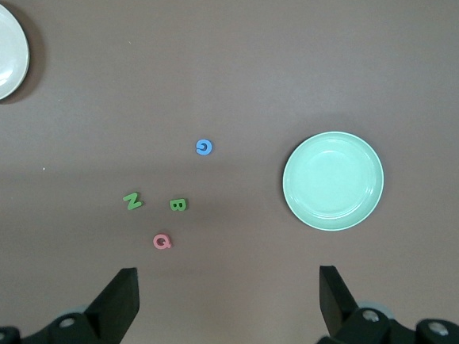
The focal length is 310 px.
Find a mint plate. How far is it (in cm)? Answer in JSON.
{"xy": [332, 181], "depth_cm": 61.9}
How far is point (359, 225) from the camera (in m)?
0.632
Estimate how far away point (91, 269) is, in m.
0.651
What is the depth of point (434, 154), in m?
0.612
